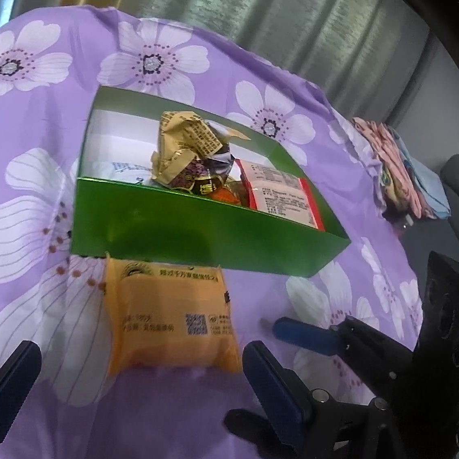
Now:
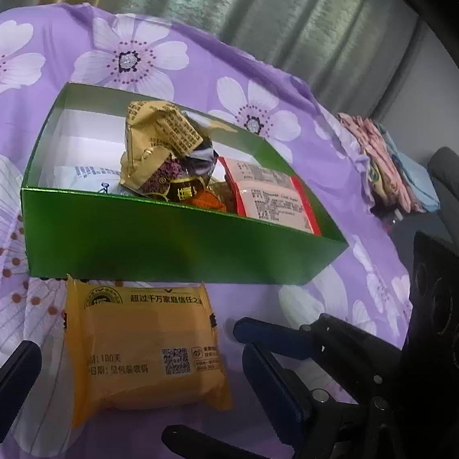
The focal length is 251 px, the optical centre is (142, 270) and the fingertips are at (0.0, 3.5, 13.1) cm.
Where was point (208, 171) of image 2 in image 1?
[225, 171]
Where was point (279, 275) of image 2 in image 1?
[287, 265]
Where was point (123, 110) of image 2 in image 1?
[155, 116]
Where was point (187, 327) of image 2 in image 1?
[205, 298]
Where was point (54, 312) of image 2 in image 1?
[92, 284]
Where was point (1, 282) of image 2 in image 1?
[47, 256]
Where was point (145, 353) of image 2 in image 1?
[171, 316]
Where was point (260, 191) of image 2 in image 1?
[270, 189]
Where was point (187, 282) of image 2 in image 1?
[206, 264]
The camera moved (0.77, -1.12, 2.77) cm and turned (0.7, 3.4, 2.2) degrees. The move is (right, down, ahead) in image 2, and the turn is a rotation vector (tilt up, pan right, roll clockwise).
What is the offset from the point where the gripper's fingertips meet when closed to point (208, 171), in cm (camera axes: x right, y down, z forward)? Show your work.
Match in image 1: (225, 171)
Lens distortion: too large to triangulate
Estimated depth ≈ 12.7 cm
Right of the camera ≈ 3.6 cm
Down from the camera ≈ -5.5 cm
Offset = (right, down, depth) - fingertips = (3.6, -5.5, 12.7) - (0.0, 3.5, 13.1) = (3.6, -9.0, -0.4) cm
Between the fingers? no
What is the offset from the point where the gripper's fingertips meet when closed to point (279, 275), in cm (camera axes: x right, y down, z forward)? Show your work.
Match in image 1: (287, 265)
Lens distortion: too large to triangulate
Estimated depth ≈ 19.7 cm
Right of the camera ≈ 12.0 cm
Down from the camera ≈ 0.4 cm
Offset = (right, down, depth) - fingertips = (12.0, 0.4, 19.7) - (0.0, 3.5, 13.1) = (12.0, -3.1, 6.6) cm
Between the fingers? no
